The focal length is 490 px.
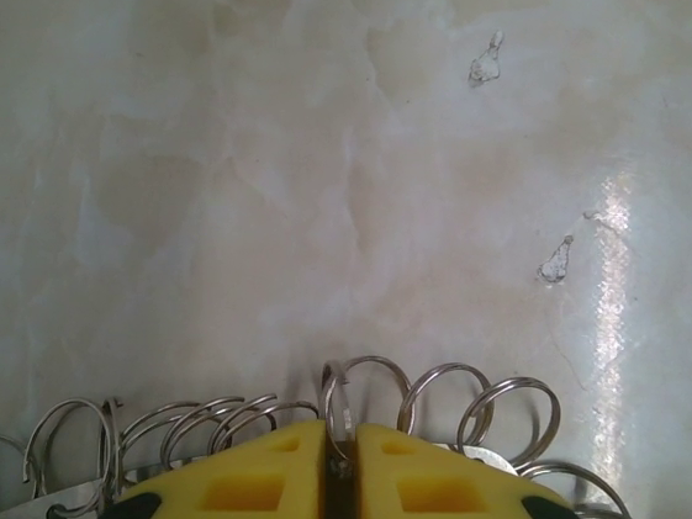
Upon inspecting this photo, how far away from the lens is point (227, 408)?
4.13 inches

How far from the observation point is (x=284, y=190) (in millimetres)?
116

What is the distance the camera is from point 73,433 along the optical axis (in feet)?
0.342

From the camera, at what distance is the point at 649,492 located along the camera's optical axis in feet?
0.333

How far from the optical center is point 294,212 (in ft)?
0.375

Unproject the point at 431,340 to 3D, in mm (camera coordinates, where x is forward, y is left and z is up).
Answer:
(108, -19, -18)

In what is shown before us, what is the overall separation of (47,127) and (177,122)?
3.3 centimetres

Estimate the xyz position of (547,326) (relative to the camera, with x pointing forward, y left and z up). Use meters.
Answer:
(0.109, -0.045, -0.015)

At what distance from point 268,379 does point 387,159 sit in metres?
0.058

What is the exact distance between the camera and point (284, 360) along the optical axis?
0.107m

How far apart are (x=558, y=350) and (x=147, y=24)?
12.9 cm

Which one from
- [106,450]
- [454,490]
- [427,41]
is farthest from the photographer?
[427,41]

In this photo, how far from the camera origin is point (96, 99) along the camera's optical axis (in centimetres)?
12.1

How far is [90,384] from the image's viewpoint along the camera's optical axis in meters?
0.107

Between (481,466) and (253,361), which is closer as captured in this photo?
(481,466)

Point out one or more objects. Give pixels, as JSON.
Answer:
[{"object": "keyring", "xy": [445, 395]}]

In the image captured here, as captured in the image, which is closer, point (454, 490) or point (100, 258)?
point (454, 490)

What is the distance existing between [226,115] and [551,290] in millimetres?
88
